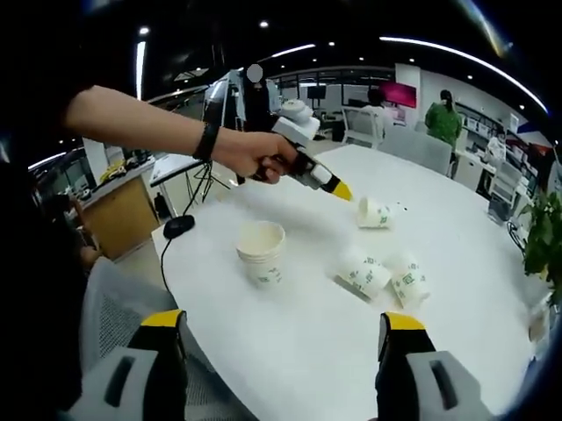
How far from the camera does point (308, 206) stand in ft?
1.659

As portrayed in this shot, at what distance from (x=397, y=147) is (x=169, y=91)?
233.57 inches

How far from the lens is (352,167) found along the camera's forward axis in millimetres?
723

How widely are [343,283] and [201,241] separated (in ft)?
1.089

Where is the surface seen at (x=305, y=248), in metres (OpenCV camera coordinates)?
(0.050, 0.053, 0.381)

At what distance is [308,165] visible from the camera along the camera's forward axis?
0.281 metres

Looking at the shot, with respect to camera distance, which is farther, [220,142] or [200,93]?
[200,93]

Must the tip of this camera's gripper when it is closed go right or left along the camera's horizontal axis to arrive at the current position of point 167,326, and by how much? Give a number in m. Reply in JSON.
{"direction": "left", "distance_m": 0.071}

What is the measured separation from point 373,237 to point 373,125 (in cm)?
158.5

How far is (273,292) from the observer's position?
0.992ft

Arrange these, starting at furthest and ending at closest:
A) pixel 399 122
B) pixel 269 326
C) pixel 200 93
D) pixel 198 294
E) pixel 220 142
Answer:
1. pixel 200 93
2. pixel 399 122
3. pixel 198 294
4. pixel 269 326
5. pixel 220 142

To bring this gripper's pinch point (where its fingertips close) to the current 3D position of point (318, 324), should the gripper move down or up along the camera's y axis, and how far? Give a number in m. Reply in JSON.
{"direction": "down", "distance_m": 0.099}

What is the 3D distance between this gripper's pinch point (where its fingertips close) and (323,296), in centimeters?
18.3

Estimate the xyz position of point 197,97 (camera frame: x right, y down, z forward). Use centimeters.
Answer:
(-264.9, -396.8, 438.7)

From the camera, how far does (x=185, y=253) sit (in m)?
0.390

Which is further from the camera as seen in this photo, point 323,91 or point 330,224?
point 323,91

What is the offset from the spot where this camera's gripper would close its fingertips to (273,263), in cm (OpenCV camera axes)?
(-2.2, 0.3, 13.6)

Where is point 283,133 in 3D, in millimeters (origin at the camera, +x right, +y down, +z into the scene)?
(3, -139, 262)

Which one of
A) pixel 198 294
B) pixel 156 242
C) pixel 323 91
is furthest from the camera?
pixel 323 91

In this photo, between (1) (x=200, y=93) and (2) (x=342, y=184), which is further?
(1) (x=200, y=93)

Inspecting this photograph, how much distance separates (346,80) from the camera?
3527 mm

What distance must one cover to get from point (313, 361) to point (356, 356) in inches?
2.47

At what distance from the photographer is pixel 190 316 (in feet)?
0.867

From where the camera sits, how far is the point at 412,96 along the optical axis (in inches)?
64.13

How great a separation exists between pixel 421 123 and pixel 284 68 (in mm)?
4218

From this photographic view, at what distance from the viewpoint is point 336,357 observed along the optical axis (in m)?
0.201

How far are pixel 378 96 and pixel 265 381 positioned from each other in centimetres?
223.8
